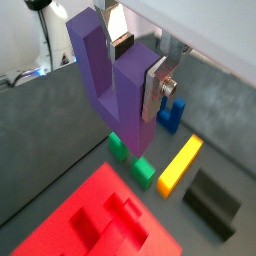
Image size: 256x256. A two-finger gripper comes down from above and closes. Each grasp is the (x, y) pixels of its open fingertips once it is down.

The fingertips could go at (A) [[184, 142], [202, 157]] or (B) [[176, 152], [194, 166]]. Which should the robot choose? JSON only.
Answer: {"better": "B", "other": "off_balance"}

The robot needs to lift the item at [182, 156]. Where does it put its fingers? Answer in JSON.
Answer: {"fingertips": [[172, 159], [187, 174]]}

